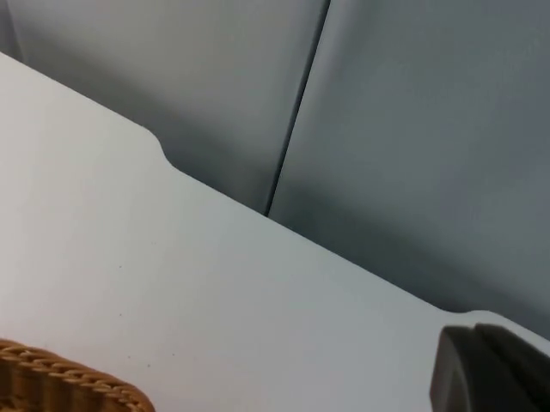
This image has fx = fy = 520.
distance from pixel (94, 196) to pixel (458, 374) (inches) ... 19.5
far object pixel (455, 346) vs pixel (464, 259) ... pixel (464, 259)
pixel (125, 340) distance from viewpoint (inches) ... 18.6
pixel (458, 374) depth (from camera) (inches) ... 4.0
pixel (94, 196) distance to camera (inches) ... 21.4
